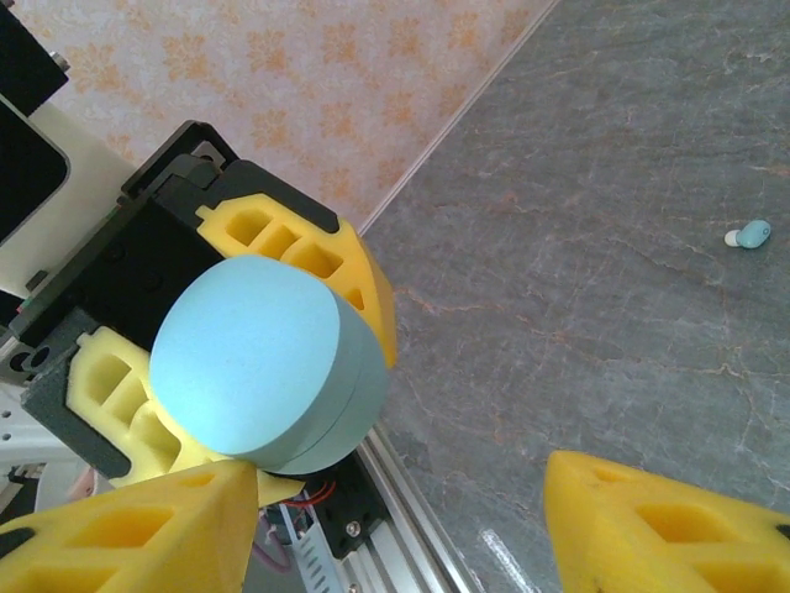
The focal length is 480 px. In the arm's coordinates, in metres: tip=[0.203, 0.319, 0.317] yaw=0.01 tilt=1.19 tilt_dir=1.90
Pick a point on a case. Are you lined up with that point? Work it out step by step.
Case: pixel (253, 358)
Spot straight below the gripper: (707, 583)
Gap right in the image ≈ -0.015 m
Gap up in the image ≈ 0.018 m
Image right, in the arm's axes = (cos(yaw), sin(yaw)) = (cos(0.01), sin(0.01)) = (1.000, 0.010)
Image up, in the arm's axes = (-sin(yaw), cos(yaw)) = (-0.010, 1.000)
Move = gap right × image right + gap up × image up = -0.015 × (1.000, 0.010) + 0.018 × (-0.010, 1.000) = (-0.015, 0.018) m
New position = tip + move = (0.203, 0.319) + (-0.015, 0.018) = (0.188, 0.337) m
Distance to move = √((-0.015)² + 0.018²) = 0.023 m
Lined up (within 0.02 m)? 0.023 ≥ 0.02, so no
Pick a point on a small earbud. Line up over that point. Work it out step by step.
Small earbud: pixel (748, 234)
Spot straight below the gripper: (707, 583)
Gap right in the image ≈ 0.102 m
Gap up in the image ≈ 0.211 m
Image right, in the arm's axes = (cos(yaw), sin(yaw)) = (cos(0.01), sin(0.01)) = (1.000, 0.010)
Image up, in the arm's axes = (-sin(yaw), cos(yaw)) = (-0.010, 1.000)
Move = gap right × image right + gap up × image up = 0.102 × (1.000, 0.010) + 0.211 × (-0.010, 1.000) = (0.100, 0.212) m
New position = tip + move = (0.203, 0.319) + (0.100, 0.212) = (0.303, 0.531) m
Distance to move = √(0.100² + 0.212²) = 0.234 m
Lined up before the move (within 0.02 m)? 0.234 ≥ 0.02, so no
